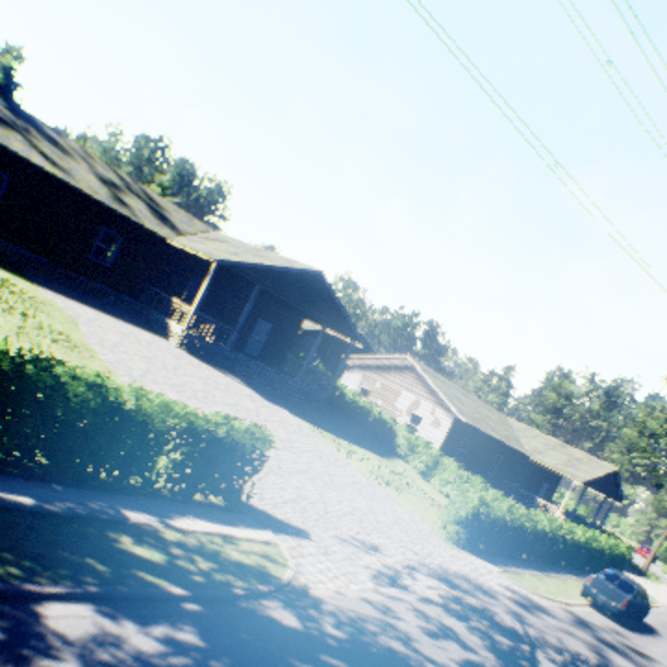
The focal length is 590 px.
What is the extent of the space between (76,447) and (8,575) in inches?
150

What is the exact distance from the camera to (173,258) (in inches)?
1285

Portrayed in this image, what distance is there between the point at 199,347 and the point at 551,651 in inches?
826

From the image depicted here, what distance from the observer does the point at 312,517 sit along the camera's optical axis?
50.1ft

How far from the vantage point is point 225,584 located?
8928 mm

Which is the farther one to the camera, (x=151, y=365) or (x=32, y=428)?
(x=151, y=365)

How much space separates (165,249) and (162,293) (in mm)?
2698

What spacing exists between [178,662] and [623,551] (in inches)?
1374

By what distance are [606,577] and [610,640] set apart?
451 cm

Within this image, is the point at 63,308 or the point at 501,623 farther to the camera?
the point at 63,308

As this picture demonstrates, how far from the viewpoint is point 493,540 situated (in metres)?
21.5

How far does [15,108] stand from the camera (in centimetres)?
3117

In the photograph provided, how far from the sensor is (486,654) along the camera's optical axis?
10959 mm

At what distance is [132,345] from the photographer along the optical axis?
78.3 ft

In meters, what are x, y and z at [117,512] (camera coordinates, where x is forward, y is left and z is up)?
(9.96, 3.55, -3.04)

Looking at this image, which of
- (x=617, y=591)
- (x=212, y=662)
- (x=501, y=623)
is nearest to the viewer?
(x=212, y=662)

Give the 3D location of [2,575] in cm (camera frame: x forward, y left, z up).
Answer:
(678, 371, -277)

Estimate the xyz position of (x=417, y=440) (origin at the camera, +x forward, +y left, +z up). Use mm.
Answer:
(33723, -4988, -6327)

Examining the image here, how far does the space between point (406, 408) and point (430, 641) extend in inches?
1115

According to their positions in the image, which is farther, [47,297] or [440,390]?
[440,390]

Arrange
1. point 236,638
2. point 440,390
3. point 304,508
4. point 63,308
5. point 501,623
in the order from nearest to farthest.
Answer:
point 236,638, point 501,623, point 304,508, point 63,308, point 440,390

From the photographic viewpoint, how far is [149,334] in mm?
27887

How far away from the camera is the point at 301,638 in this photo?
8417 millimetres
